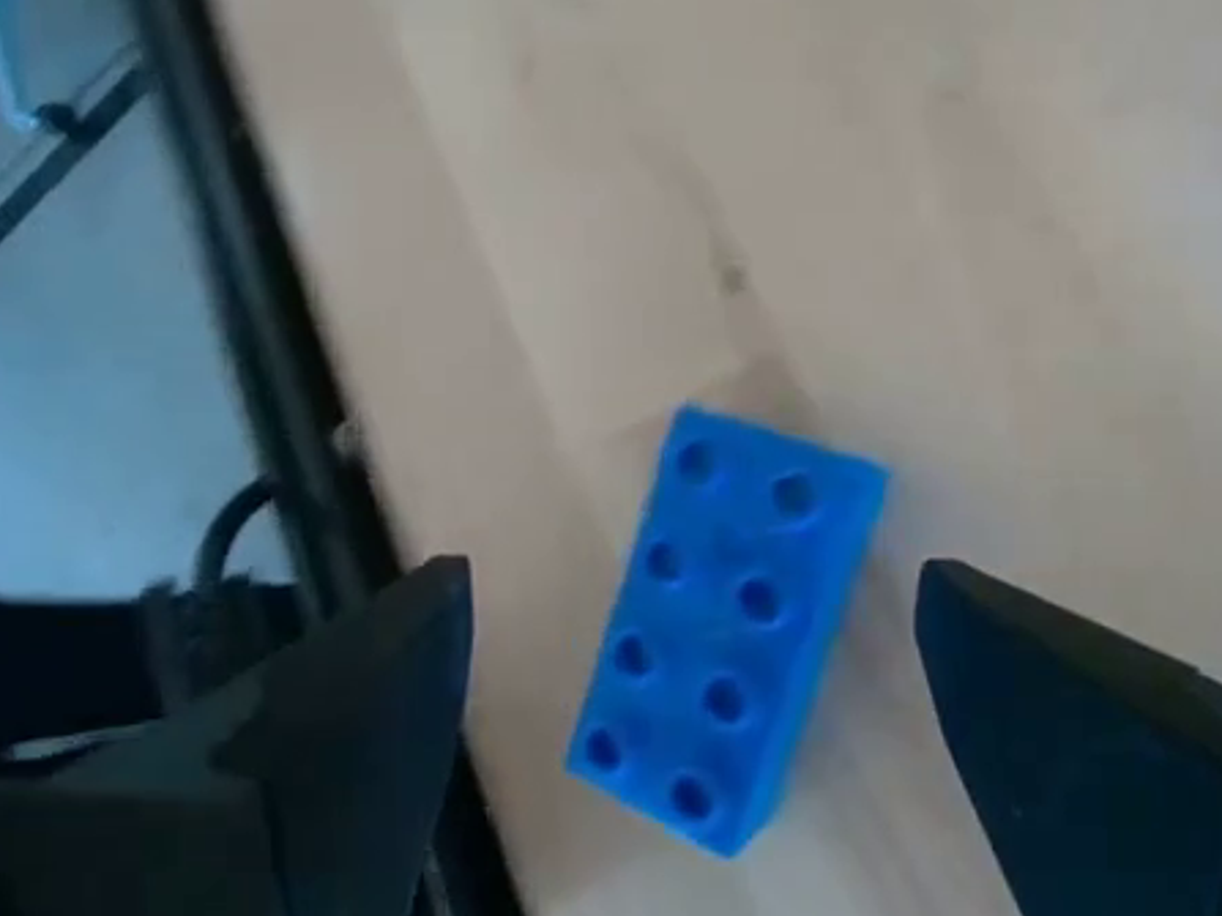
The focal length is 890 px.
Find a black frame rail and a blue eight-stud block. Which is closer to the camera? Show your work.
Black frame rail: pixel (252, 280), depth ≈ 22.0 cm
Blue eight-stud block: pixel (723, 632), depth ≈ 13.7 cm
Compare the depths: 13.7 < 22.0
Closer: blue eight-stud block
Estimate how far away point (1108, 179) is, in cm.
13.4
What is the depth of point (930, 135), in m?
0.147
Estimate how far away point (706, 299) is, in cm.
16.5
